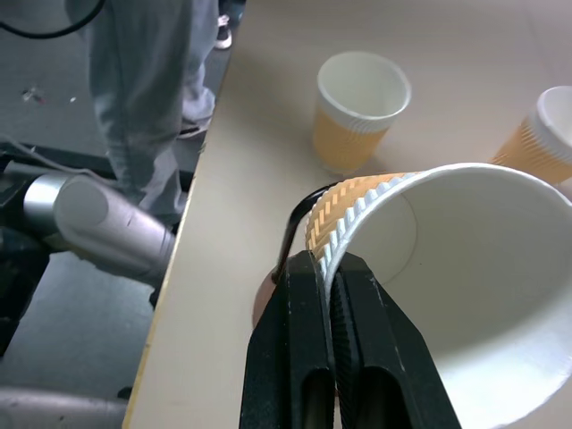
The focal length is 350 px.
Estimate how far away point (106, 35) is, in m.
0.561
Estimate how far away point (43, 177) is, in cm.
35.5
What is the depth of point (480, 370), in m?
0.107
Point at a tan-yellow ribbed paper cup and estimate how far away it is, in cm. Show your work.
Position in the image: (364, 89)
Edge pixels: (316, 153), (384, 58)
Span in pixels = √((384 − 316)² + (153 − 58)²) = 117 px
Real span ≈ 9.4 cm
Depth = focal length × real span / span in pixels = 350 × 9.4 / 117 = 28.1 cm
